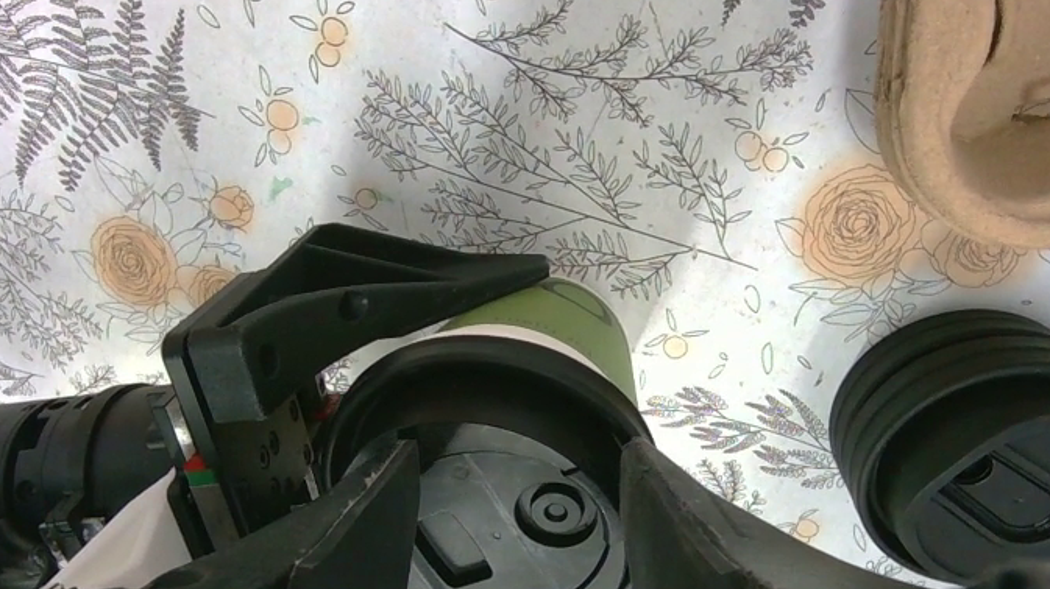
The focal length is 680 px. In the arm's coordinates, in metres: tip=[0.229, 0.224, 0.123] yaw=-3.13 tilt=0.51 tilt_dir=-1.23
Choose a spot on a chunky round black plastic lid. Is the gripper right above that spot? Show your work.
Chunky round black plastic lid: pixel (1003, 452)
Where the gripper would land: (517, 453)
Offset right in the image: about 0.136 m
Offset up in the image: about -0.027 m
Image right, in the arm's axes = (cos(yaw), sin(yaw)) = (cos(-3.13), sin(-3.13)) = (-1.000, -0.012)
Image up, in the arm's axes = (-sin(yaw), cos(yaw)) = (0.012, -1.000)
Move = offset right * image right + offset up * image up = 0.136 * (-1.000, -0.012) + (-0.027) * (0.012, -1.000) = (-0.136, 0.025) m
Goal = tip + move = (0.229, 0.224) + (-0.136, 0.025) = (0.093, 0.249) m
Length of the move = sqrt((-0.136)^2 + 0.025^2) = 0.138 m
Lined up (within 0.02 m)? 0.138 >= 0.02, so no
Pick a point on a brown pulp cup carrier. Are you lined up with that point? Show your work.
Brown pulp cup carrier: pixel (1027, 75)
Where the gripper would land: (517, 453)
Offset right in the image: about 0.127 m
Offset up in the image: about 0.079 m
Image right, in the arm's axes = (cos(yaw), sin(yaw)) = (cos(-3.13), sin(-3.13)) = (-1.000, -0.012)
Image up, in the arm's axes = (-sin(yaw), cos(yaw)) = (0.012, -1.000)
Move = offset right * image right + offset up * image up = 0.127 * (-1.000, -0.012) + 0.079 * (0.012, -1.000) = (-0.126, -0.081) m
Goal = tip + move = (0.229, 0.224) + (-0.126, -0.081) = (0.103, 0.143) m
Length of the move = sqrt((-0.126)^2 + (-0.081)^2) = 0.150 m
Lined up (within 0.02 m)? 0.150 >= 0.02, so no
